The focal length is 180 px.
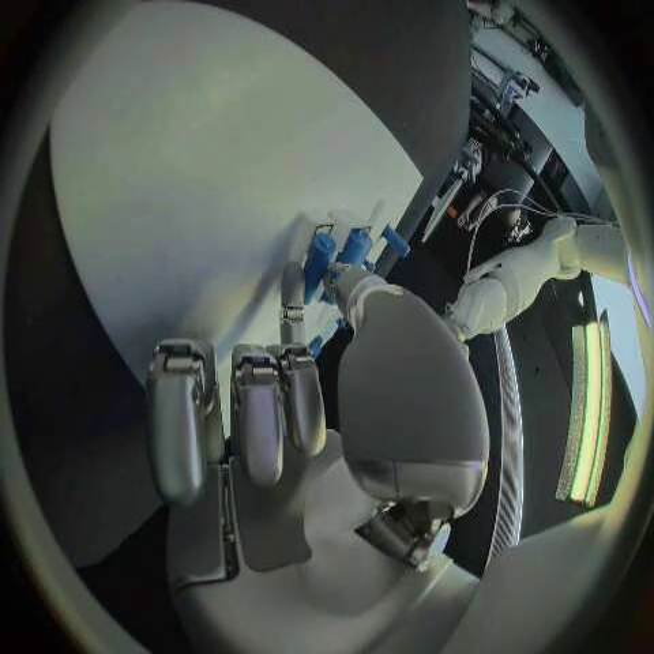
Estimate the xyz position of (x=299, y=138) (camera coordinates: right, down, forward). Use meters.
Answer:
(-0.011, -0.073, 0.071)

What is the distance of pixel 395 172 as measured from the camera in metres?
0.164

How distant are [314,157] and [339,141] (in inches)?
0.82

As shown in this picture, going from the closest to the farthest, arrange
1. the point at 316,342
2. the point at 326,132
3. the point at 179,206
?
the point at 179,206, the point at 326,132, the point at 316,342

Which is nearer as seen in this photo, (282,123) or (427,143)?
(282,123)

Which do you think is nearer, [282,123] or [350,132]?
[282,123]

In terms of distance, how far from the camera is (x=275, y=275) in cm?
13.1

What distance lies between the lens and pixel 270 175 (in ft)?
0.245

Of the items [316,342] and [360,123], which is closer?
[360,123]

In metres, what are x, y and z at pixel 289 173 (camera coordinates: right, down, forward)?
(-0.017, -0.063, 0.082)

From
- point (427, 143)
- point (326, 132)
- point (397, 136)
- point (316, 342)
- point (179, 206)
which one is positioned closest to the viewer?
point (179, 206)

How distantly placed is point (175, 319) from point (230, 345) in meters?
0.061

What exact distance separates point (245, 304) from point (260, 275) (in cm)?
2.0

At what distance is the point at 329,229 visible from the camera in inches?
4.73

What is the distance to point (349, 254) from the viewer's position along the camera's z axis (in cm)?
14.2

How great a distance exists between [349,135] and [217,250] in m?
0.095

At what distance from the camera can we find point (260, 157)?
6.5cm

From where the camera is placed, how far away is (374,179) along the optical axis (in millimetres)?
143

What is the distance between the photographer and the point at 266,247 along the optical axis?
0.343 ft

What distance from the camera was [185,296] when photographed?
0.254 feet

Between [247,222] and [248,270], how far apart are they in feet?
0.090

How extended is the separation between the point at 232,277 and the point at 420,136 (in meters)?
0.233

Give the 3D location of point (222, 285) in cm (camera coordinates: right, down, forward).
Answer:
(-5.7, -1.8, 9.5)
